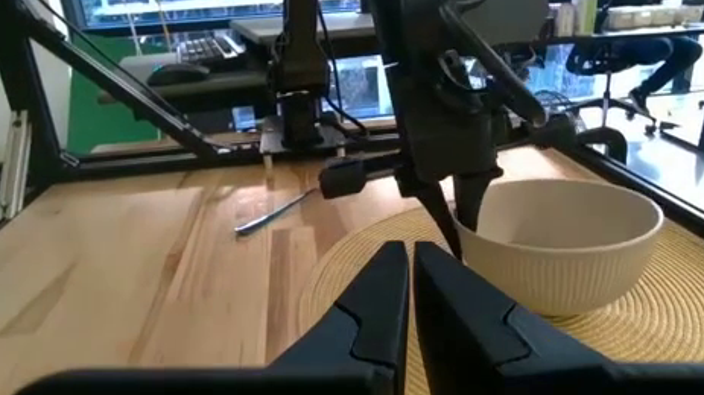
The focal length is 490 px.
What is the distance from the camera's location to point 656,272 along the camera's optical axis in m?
0.408

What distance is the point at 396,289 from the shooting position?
8.0 centimetres

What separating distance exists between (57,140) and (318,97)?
0.371m

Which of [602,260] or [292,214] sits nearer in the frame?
[602,260]

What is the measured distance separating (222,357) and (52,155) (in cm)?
49.4

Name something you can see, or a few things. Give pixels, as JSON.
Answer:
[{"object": "cream ribbed bowl", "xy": [564, 243]}]

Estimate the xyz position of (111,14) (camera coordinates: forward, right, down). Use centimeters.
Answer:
(315.1, -154.0, -117.7)

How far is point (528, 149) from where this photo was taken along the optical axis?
0.713m

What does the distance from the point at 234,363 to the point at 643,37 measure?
2.663 metres

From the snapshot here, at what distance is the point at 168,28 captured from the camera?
3.224 meters

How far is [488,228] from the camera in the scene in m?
0.416

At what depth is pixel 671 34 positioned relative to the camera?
7.796ft

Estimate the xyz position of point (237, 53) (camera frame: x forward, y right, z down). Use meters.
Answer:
(1.128, -0.260, -0.330)

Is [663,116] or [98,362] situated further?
[663,116]

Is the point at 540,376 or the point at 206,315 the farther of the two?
the point at 206,315

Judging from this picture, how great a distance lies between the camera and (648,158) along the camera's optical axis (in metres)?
3.058

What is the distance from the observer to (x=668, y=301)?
373 mm

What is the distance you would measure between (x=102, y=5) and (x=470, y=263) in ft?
11.417
